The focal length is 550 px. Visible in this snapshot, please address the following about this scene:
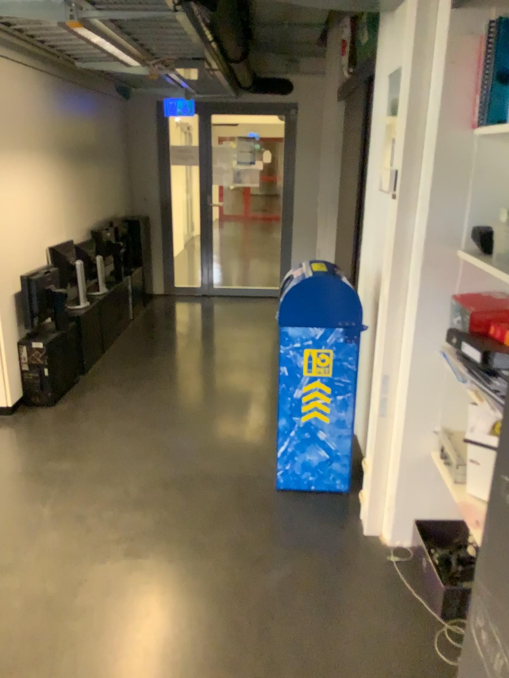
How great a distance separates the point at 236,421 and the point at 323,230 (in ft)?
7.42

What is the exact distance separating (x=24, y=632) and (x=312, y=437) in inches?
54.7

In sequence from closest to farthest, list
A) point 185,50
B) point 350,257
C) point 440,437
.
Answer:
1. point 440,437
2. point 185,50
3. point 350,257

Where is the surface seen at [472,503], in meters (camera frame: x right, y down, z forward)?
(0.72, 0.57, 1.84)

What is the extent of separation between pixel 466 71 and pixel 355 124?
7.81 feet

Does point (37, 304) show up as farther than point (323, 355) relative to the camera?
Yes

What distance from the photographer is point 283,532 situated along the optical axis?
2418 mm

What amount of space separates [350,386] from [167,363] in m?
2.13

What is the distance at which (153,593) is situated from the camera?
207cm

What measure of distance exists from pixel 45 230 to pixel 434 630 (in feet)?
10.7

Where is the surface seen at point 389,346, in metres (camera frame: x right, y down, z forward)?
(0.53, 0.06, 2.17)

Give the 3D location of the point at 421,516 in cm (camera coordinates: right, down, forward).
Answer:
(69, 76, 228)

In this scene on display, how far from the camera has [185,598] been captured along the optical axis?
2.05 meters

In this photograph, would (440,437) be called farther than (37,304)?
No

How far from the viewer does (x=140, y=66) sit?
11.1 ft

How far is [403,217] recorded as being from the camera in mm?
2129

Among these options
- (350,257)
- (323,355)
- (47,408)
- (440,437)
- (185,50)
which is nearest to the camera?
(440,437)

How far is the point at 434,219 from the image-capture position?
1938 mm

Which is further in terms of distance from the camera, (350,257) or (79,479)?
(350,257)

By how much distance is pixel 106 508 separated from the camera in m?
2.55

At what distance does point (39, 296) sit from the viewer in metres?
3.59

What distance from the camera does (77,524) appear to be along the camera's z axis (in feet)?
8.01

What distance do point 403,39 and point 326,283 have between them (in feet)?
3.51
